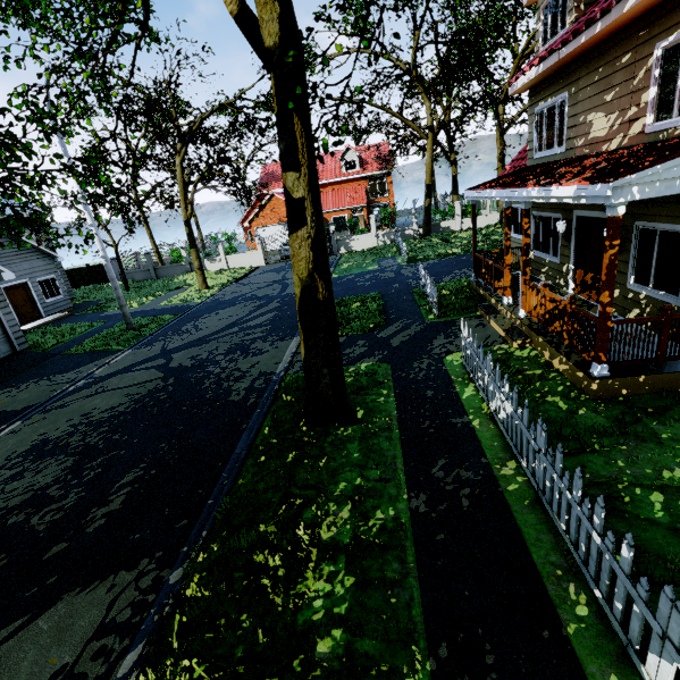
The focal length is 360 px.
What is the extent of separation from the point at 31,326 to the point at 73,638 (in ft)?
67.9

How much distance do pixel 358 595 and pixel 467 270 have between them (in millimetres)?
14734

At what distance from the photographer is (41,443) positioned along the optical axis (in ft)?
27.0

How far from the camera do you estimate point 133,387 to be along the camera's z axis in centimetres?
1038

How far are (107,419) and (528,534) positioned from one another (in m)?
9.05

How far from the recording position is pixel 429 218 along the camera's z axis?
89.5 ft

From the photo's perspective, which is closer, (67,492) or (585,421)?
(585,421)

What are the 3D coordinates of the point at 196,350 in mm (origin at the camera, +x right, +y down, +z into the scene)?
(-4969, 339, 12576)

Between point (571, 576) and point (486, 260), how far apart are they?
31.7 ft

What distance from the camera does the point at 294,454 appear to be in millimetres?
6373

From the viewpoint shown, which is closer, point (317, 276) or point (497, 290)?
point (317, 276)

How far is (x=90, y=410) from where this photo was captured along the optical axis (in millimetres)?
9429

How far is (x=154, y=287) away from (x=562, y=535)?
27.8m

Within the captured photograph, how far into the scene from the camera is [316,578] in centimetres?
418

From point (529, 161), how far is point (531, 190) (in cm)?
573

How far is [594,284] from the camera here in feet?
30.3

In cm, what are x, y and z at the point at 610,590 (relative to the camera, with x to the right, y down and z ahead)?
(260, 241, 356)

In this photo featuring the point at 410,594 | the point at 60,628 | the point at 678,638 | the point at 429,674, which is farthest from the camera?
the point at 60,628

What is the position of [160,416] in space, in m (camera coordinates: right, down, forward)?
(-4.22, 1.78, 8.54)

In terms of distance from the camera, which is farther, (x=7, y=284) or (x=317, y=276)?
(x=7, y=284)

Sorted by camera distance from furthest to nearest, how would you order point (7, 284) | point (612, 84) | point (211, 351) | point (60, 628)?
point (7, 284)
point (211, 351)
point (612, 84)
point (60, 628)

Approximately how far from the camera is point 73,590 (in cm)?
461

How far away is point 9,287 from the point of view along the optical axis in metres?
19.2
